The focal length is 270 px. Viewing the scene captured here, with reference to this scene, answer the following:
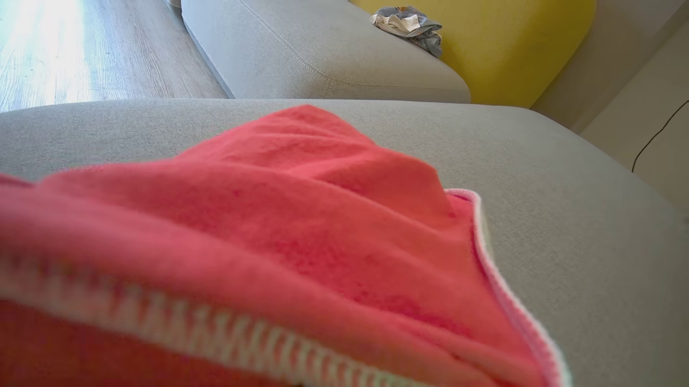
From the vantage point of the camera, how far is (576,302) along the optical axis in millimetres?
194

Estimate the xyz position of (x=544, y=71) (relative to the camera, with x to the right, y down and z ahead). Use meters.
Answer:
(0.610, -0.374, 0.790)

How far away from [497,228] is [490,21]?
752 mm

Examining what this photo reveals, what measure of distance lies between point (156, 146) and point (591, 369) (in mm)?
332

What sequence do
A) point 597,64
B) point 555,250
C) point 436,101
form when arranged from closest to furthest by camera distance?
point 555,250 < point 436,101 < point 597,64

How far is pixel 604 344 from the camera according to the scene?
0.175 metres

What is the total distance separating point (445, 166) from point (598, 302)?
16.7 cm

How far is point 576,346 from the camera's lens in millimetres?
168

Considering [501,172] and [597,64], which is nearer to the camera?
[501,172]

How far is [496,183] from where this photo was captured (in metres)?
0.287

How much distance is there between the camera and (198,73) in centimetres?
103.1

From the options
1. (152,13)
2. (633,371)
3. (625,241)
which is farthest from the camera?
(152,13)

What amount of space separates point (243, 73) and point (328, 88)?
1.146 feet

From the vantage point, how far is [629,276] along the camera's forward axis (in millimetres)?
241

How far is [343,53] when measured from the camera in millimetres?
523

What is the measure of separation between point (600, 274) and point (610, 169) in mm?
351

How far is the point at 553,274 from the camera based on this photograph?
0.681 feet

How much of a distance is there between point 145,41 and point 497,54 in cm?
135.5

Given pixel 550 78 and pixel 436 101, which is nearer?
pixel 436 101

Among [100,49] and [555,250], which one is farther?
[100,49]

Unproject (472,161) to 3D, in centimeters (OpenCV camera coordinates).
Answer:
(15.0, -3.8, 31.0)

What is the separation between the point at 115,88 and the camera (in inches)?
32.63

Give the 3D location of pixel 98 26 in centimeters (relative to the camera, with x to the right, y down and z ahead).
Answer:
(-106.4, -73.4, 110.3)
